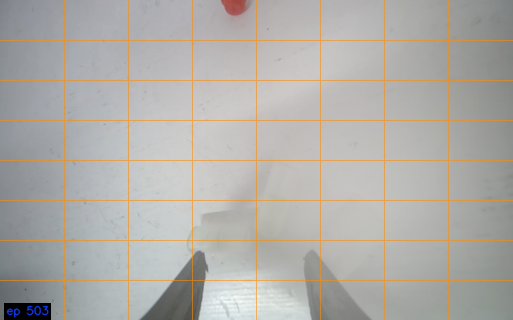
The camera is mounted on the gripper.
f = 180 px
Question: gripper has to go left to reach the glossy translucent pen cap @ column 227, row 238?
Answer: yes

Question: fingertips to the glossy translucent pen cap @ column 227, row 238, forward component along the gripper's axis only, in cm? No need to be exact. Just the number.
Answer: 2

